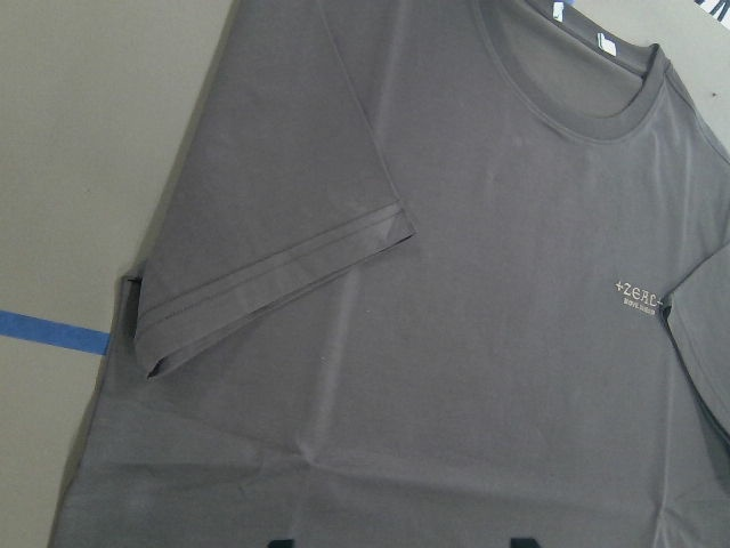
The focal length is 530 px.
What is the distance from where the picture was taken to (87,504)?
230mm

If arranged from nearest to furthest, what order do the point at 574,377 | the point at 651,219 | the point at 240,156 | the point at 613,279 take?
the point at 240,156 → the point at 574,377 → the point at 613,279 → the point at 651,219

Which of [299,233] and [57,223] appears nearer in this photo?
[57,223]

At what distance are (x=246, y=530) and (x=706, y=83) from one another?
516 mm

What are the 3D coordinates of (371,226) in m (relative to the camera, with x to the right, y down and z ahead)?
(0.003, -0.029, 0.306)

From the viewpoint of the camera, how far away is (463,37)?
35.1 cm

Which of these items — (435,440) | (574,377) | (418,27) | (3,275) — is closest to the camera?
(3,275)

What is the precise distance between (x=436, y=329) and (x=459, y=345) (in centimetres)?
1.9

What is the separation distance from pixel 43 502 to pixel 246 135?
194 millimetres

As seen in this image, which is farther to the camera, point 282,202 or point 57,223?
point 282,202

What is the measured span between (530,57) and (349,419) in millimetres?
280

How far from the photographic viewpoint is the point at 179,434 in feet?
0.82

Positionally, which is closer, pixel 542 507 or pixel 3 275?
pixel 3 275

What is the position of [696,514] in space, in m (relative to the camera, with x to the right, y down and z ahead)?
(0.258, 0.185, 0.410)

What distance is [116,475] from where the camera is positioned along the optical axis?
0.773 feet

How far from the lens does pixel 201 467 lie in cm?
25.2

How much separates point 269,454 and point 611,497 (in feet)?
0.83

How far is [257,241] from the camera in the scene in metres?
0.28

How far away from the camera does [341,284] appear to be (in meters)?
0.29

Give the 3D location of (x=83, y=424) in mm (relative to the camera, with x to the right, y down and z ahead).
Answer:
(-124, 65, 234)

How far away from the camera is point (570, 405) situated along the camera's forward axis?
1.190 ft

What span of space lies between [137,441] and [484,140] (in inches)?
10.57

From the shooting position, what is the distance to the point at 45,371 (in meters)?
0.23
